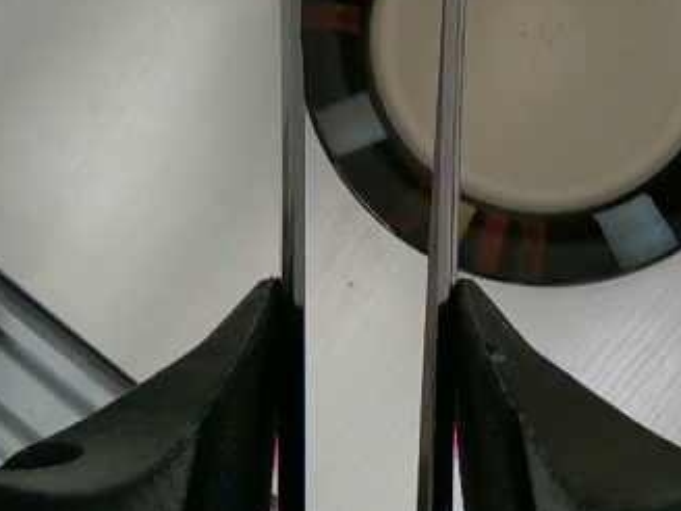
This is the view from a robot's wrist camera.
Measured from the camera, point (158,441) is 8.0 cm away.
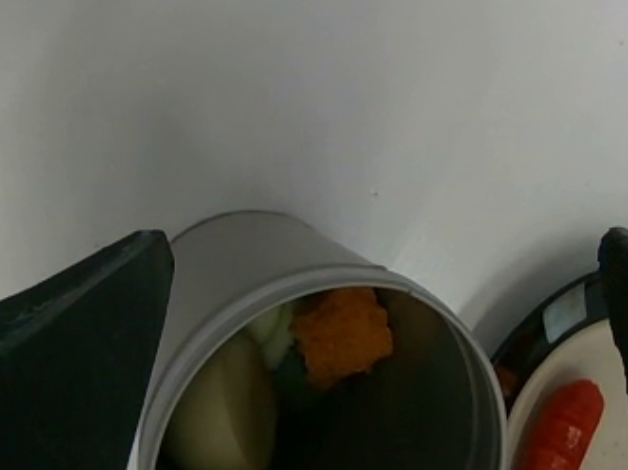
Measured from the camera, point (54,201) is 32.8 cm away.
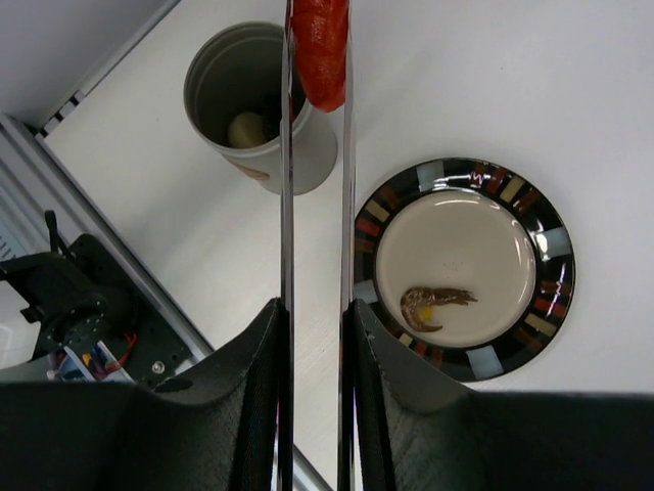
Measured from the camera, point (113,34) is 53.1 cm away.
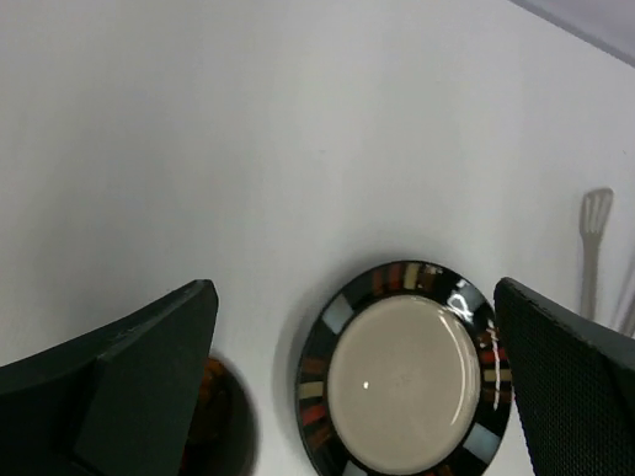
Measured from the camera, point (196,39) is 41.9 cm away.
